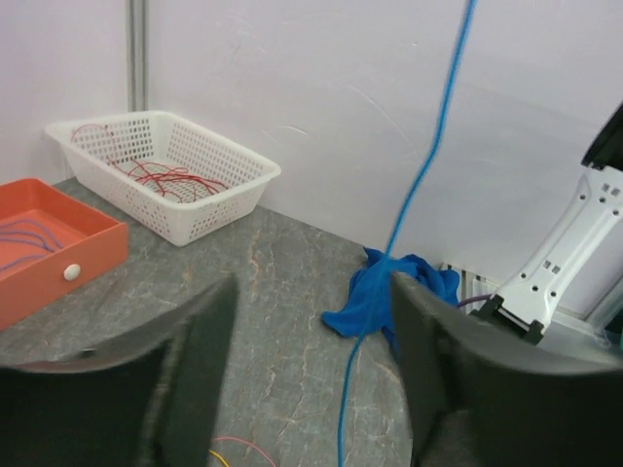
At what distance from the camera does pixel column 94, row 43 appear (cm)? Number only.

68.6

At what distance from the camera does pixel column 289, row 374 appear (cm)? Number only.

47.4

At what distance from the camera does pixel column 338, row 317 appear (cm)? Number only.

55.3

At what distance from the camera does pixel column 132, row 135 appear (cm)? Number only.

78.4

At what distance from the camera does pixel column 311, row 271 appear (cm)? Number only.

65.6

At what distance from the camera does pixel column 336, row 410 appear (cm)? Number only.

44.7

